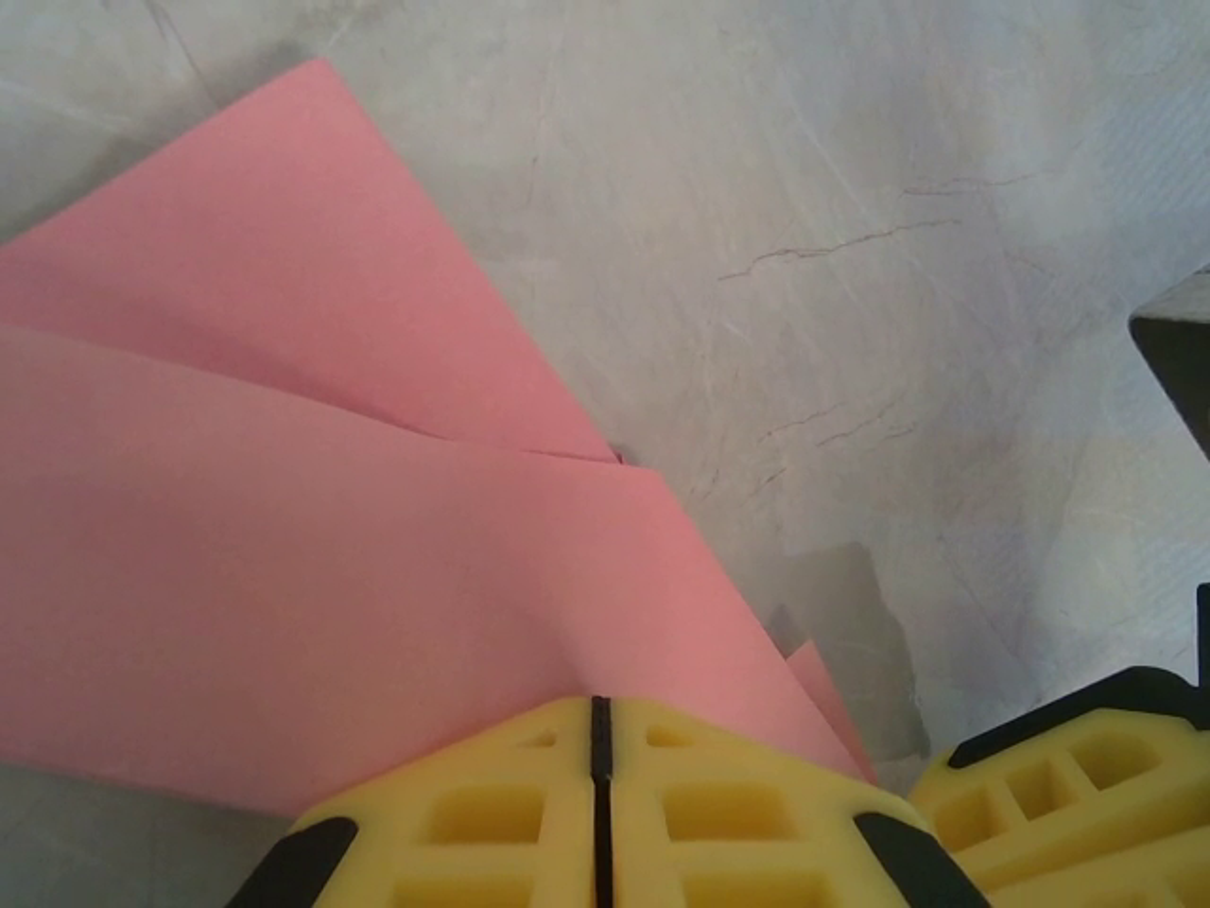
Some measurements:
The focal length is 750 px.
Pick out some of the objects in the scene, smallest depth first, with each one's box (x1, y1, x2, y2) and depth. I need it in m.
pink paper: [0, 62, 856, 813]; 0.074 m
pink paper: [786, 641, 877, 783]; 0.121 m

